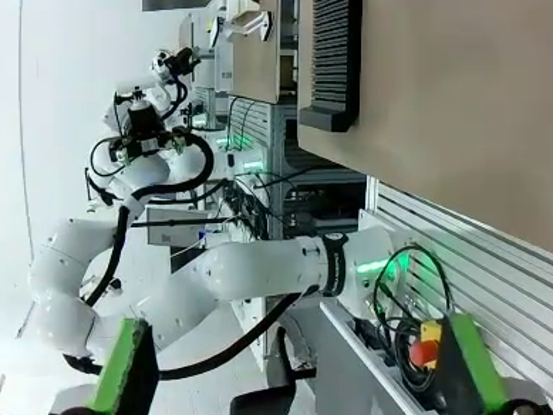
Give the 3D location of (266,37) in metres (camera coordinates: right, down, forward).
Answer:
(-0.041, -0.683, 1.981)

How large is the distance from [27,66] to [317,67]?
188.21 inches

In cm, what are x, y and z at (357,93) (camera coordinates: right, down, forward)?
(13.4, -18.9, 82.4)

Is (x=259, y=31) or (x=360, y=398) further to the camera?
(x=259, y=31)

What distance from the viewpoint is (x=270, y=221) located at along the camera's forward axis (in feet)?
6.86

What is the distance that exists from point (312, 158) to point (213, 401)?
232.6 centimetres

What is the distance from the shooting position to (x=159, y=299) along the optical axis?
91.5 cm

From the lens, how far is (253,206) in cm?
222.8

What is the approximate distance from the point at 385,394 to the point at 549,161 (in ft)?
2.23

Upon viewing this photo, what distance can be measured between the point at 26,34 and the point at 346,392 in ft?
16.25

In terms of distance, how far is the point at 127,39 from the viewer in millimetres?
4959

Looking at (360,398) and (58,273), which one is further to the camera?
(360,398)

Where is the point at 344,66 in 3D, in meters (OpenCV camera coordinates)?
(0.113, -0.232, 0.815)

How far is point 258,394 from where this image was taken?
8.265 ft

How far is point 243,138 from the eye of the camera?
247.5 cm

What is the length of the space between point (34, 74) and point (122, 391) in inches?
215.11

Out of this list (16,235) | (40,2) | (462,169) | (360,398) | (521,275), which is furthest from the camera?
(16,235)

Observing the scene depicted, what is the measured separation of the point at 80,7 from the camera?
4.74 m

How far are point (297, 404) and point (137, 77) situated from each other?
3.57 m

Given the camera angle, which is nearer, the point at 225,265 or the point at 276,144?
the point at 225,265

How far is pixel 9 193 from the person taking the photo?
4969 mm

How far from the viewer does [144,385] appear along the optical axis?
13.1 centimetres

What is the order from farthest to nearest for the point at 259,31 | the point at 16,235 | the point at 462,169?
the point at 16,235
the point at 259,31
the point at 462,169
